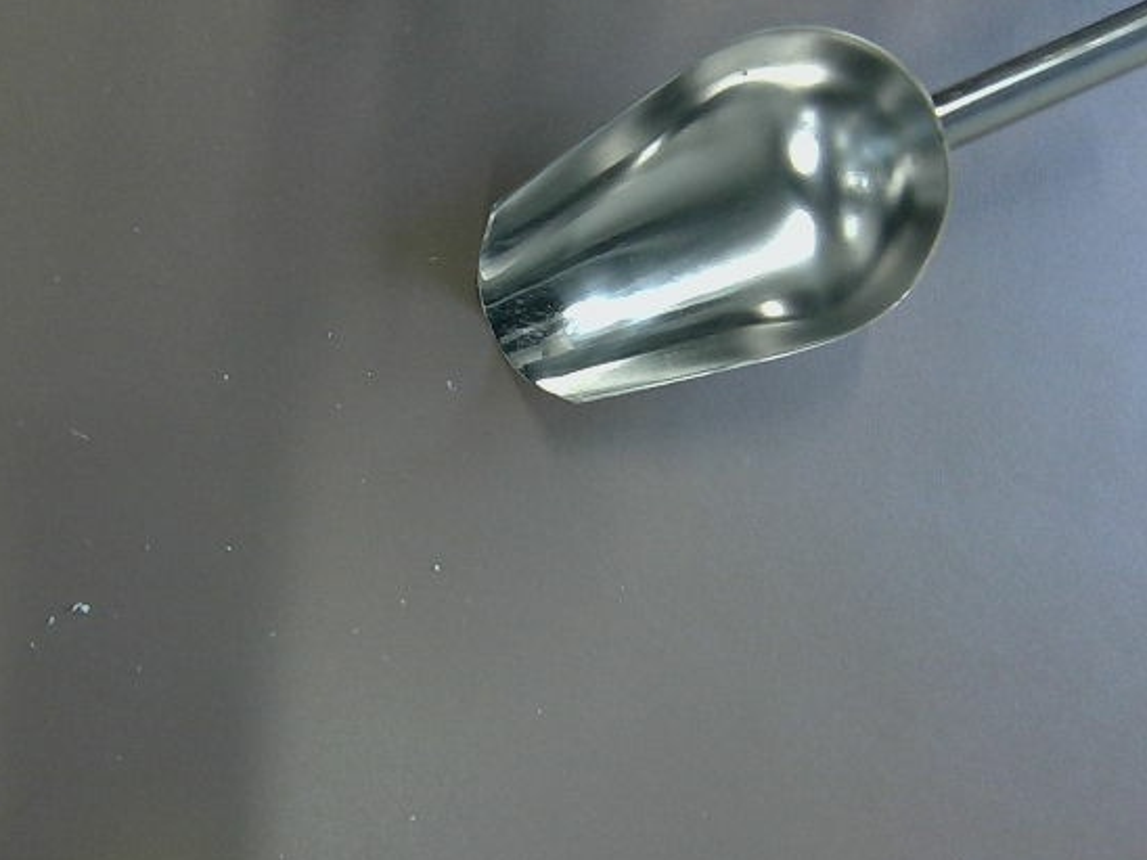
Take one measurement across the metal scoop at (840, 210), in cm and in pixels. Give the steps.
Actual size ≈ 9.4 cm
Edge pixels: (759, 35), (886, 310)
Size in the image = √((886 − 759)² + (310 − 35)²) = 303 px
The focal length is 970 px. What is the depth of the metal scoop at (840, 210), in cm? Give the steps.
Distance = focal length × actual size / size in the image = 970 × 9.4 / 303 = 30.1 cm
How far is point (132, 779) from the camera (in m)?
0.328
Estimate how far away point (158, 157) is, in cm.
32.3
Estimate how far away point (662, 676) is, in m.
0.341
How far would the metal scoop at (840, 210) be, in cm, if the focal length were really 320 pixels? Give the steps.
Distance = focal length × actual size / size in the image = 320 × 9.4 / 303 = 9.9 cm
